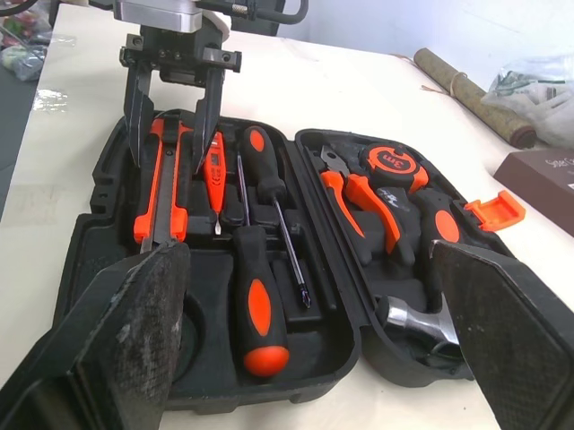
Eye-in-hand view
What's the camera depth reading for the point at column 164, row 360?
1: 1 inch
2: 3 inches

2

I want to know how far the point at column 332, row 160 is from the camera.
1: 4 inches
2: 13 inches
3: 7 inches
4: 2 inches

2

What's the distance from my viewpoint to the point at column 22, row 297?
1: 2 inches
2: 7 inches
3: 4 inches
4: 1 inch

2

